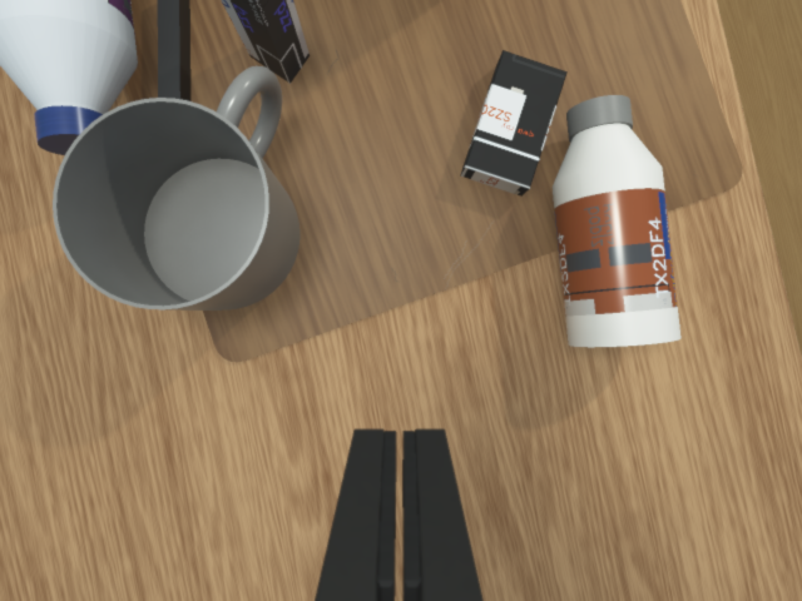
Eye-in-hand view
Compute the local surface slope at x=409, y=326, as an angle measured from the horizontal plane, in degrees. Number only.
0
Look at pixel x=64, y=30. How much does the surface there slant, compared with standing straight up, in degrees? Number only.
47
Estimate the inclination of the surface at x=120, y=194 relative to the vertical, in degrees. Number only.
1
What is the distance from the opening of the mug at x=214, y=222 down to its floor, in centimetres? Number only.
6.7
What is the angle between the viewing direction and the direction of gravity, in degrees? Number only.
2
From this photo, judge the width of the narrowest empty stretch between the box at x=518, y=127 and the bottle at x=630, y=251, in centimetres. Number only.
0.6
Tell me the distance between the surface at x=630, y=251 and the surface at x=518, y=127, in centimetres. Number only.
8.6
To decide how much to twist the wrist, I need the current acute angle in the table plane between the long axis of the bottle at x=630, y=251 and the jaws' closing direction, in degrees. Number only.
85
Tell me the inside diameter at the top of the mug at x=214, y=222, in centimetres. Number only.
8.0
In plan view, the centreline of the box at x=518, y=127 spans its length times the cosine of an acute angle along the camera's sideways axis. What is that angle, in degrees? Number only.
72
